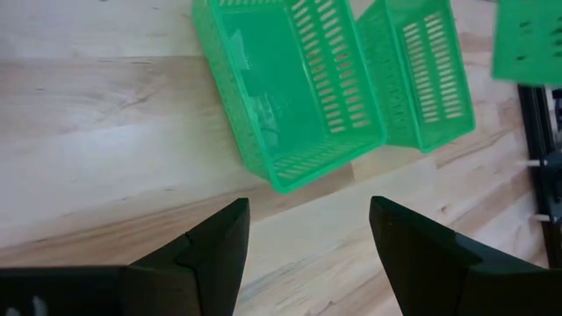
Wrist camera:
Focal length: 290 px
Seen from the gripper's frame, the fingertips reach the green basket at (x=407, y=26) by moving 14 centimetres to the right, 9 centimetres up and 27 centimetres forward.
